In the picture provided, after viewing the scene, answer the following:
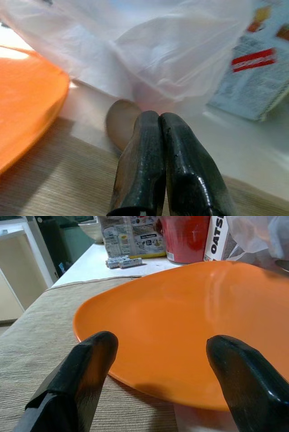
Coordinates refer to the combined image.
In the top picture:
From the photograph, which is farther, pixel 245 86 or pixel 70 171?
pixel 245 86

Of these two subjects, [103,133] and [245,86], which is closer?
[103,133]

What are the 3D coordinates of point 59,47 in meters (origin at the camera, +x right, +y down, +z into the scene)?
(-0.057, -0.040, 0.123)

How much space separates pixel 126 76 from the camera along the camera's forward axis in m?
0.138

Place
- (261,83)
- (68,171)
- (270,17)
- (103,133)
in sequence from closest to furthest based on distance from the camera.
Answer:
(68,171) → (103,133) → (270,17) → (261,83)

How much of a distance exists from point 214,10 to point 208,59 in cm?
3.4

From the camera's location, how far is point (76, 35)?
0.120 m

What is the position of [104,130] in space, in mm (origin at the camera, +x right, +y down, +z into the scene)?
(-30, 19, 141)

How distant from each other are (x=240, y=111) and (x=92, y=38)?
8.31 inches

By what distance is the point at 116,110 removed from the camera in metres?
0.149

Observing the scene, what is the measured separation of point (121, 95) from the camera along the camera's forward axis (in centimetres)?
14.8

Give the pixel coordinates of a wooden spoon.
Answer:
(121, 129)

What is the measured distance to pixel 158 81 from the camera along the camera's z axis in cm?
13.8

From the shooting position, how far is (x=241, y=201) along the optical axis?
0.426 feet

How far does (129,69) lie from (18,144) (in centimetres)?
8.5

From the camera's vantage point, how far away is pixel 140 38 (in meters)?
0.120

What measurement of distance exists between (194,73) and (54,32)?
0.337ft

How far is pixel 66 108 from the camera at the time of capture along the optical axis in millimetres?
147
